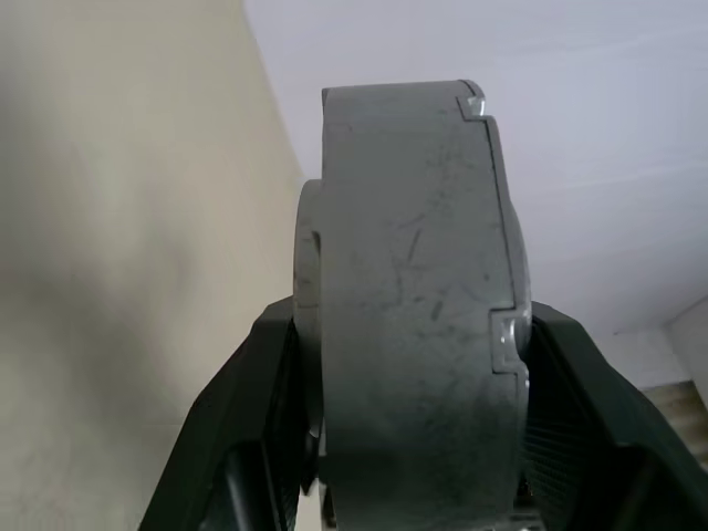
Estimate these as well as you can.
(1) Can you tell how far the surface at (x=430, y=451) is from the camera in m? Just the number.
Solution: 0.067
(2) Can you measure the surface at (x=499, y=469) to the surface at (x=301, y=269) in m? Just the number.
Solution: 0.046
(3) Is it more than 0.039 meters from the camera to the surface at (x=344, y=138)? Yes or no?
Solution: Yes.
